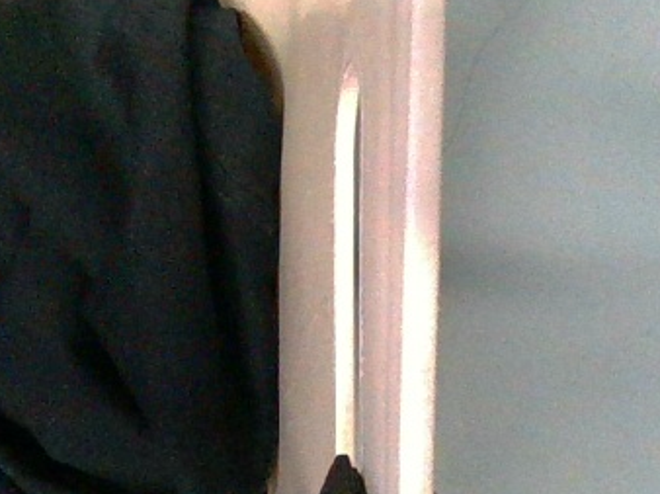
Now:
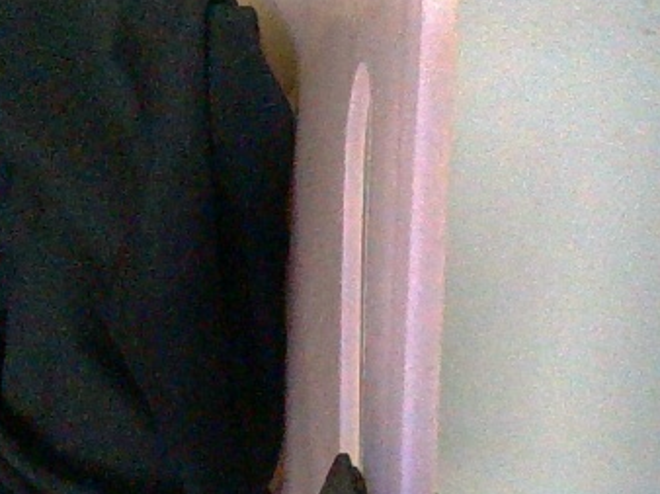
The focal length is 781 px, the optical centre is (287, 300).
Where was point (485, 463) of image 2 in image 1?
[488, 450]
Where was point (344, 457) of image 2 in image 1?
on the gripper
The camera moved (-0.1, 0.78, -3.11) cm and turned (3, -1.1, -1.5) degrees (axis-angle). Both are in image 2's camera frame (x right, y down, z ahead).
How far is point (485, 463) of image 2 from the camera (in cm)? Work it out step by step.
In image 1: (488, 450)
Lens distortion: small
Corrected for the turn = (488, 450) rotated by (-3, 1.1, 1.5) degrees = (502, 499)
Shift in y = 499 − 463 = 36 px
Pixels from centre = 499 − 300 = 199 px
Depth = (focal length × move down − pixels from centre × move ahead) ÷ shift = (781 × 0.78 − 199 × (-3.11)) ÷ 36 = (609.18 − (-618.89)) ÷ 36 = 1228.07 ÷ 36 = 34.1 cm
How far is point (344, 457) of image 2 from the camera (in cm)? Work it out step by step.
In image 1: it moves with the camera, so can't triangulate
Depth ≈ 9.6 cm
